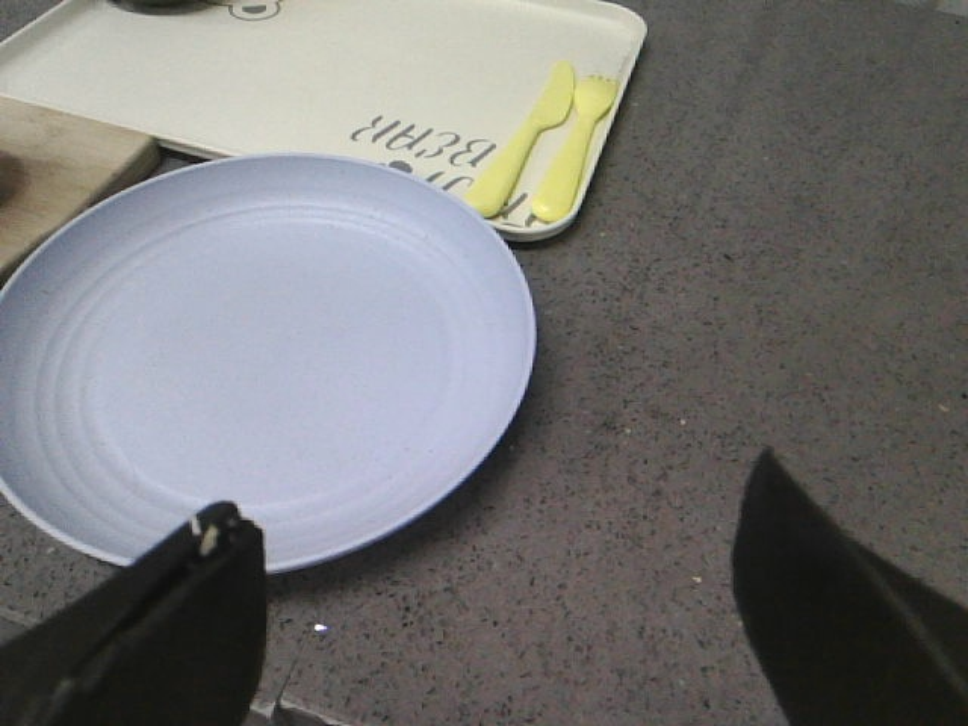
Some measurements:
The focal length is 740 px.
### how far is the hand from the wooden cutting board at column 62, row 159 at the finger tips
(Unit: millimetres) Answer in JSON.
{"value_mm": 381}

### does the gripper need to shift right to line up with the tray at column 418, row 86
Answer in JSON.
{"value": false}

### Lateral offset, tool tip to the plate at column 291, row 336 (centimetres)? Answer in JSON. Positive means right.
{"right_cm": -9.2}

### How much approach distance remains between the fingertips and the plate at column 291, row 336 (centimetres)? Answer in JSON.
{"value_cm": 22.5}

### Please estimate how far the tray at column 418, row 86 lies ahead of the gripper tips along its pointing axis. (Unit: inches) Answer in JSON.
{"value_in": 16.2}

